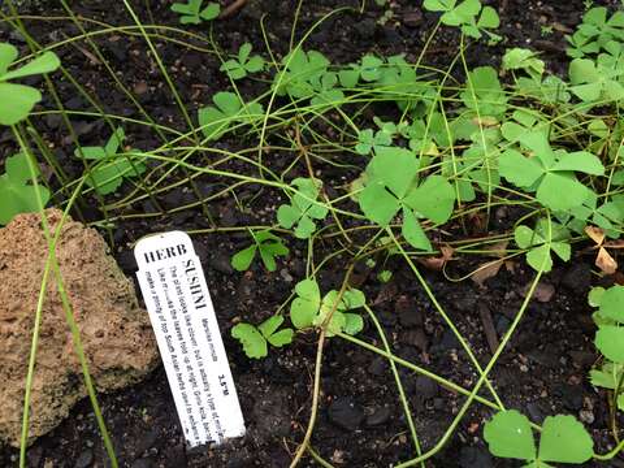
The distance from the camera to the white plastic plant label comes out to 413 mm.
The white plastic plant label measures 23 mm across.
